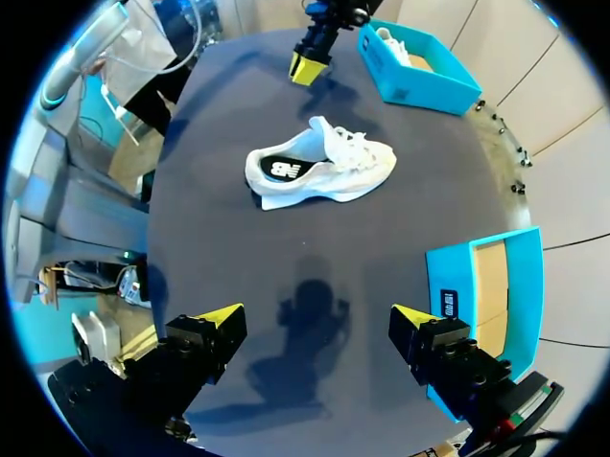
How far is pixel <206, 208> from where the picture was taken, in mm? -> Roughly 405 millimeters
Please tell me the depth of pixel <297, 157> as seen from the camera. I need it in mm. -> Roughly 356 millimeters
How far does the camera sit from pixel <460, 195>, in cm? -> Roughly 38.7 centimeters
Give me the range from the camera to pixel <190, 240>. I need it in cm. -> Roughly 39.2 centimeters
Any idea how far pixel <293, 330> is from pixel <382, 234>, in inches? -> Roughly 10.0 inches
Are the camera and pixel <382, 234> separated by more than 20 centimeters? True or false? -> True
